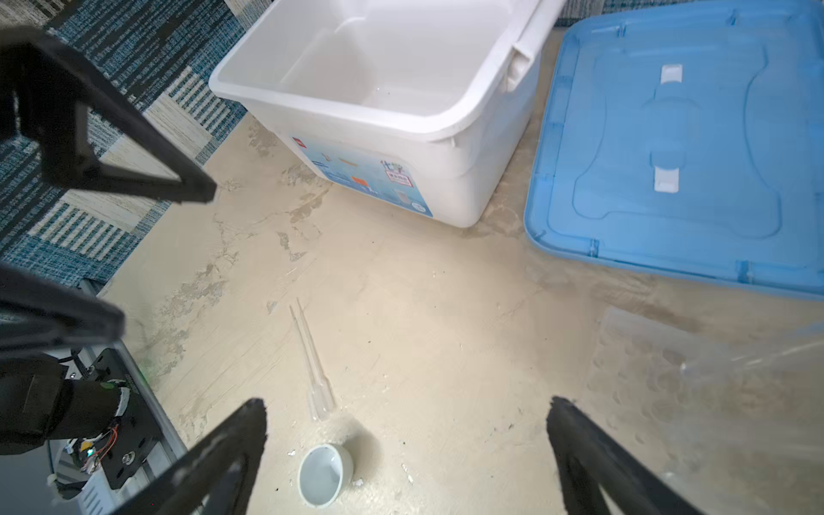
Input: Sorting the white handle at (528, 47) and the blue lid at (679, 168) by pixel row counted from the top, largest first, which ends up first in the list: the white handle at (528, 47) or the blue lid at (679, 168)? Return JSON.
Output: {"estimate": "the blue lid"}
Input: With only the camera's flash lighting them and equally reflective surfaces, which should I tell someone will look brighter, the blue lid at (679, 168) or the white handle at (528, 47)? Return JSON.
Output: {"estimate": "the white handle"}
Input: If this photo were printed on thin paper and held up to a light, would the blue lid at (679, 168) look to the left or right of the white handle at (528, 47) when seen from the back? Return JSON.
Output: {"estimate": "left"}
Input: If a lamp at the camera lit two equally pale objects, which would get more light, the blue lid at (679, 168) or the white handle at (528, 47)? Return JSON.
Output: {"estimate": "the white handle"}
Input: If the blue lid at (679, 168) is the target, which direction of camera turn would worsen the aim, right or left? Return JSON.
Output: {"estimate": "left"}
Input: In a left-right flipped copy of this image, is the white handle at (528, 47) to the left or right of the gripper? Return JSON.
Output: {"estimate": "left"}
